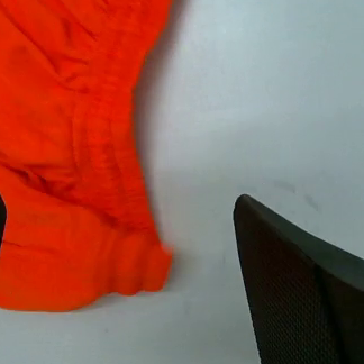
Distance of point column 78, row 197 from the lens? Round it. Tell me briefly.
It's roughly 33 centimetres from the lens.

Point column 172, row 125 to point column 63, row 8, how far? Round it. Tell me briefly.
roughly 12 centimetres

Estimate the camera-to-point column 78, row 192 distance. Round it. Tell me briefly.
Estimated at 32 centimetres.

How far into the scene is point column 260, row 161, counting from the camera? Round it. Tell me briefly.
33 centimetres.

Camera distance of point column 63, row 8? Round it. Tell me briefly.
Depth: 32 centimetres.

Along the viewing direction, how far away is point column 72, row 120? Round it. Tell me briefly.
Roughly 31 centimetres from the viewpoint.

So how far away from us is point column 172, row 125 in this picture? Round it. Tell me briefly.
That's 33 centimetres.

